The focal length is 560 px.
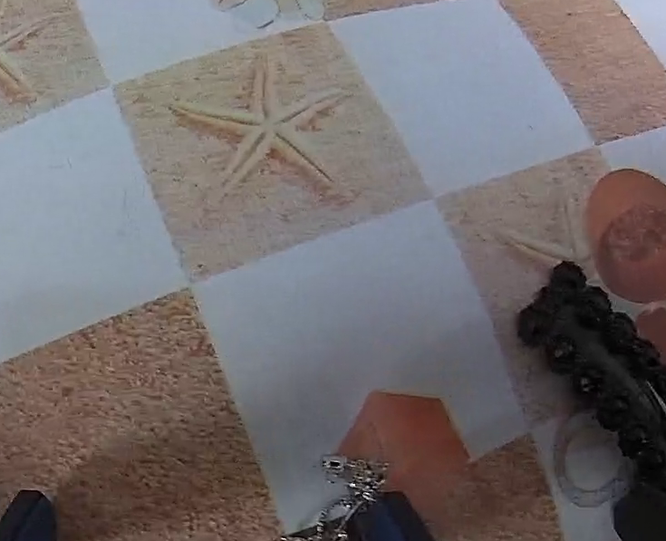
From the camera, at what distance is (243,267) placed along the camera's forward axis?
0.134 meters

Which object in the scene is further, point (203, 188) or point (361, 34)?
point (361, 34)

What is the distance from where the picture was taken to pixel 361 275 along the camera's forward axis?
5.46 inches

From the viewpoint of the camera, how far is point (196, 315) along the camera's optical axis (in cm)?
12.9

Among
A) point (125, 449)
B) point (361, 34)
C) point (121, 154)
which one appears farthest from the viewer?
point (361, 34)

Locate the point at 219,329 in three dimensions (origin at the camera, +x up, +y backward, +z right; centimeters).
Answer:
(-1.4, -12.9, -2.6)

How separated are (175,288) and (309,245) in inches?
1.36

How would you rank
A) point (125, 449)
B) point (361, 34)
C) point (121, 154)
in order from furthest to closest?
point (361, 34) → point (121, 154) → point (125, 449)

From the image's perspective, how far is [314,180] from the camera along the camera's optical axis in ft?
0.474

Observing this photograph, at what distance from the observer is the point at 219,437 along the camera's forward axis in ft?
0.397

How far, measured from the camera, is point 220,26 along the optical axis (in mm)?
156

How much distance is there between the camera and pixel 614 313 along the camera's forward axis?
14.3 centimetres

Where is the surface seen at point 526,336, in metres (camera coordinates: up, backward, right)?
(-0.016, -0.140, 0.051)

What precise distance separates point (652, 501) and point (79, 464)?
142mm

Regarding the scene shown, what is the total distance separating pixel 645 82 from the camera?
7.25 inches

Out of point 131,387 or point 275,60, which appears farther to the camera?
point 275,60

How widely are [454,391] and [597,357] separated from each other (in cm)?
4.2

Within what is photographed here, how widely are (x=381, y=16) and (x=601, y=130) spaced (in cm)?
8.0

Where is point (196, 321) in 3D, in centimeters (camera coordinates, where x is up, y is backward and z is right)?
(-1.2, -12.8, -3.2)

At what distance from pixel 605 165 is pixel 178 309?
139 mm

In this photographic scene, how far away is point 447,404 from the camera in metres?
0.133

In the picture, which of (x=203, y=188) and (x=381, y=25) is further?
(x=381, y=25)

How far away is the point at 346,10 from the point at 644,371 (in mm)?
137
